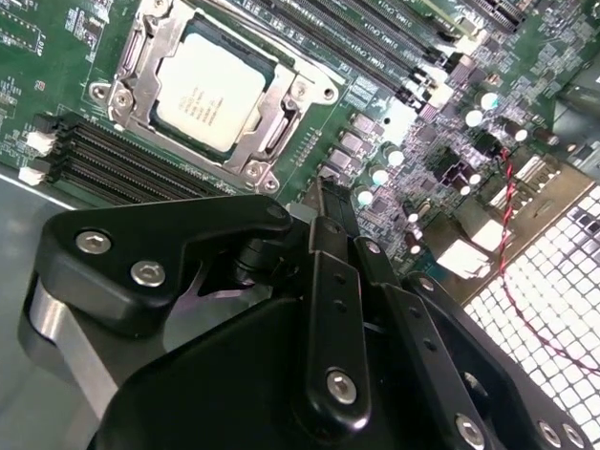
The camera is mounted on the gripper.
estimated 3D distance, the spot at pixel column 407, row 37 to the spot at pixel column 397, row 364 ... 14.3 centimeters
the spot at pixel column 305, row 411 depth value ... 6.2 centimeters
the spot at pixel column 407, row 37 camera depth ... 16.6 centimeters
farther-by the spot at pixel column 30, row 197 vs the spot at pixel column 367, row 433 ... 13.0 centimeters
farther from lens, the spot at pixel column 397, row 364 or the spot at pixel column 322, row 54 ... the spot at pixel column 322, row 54
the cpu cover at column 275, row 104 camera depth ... 17.5 centimeters
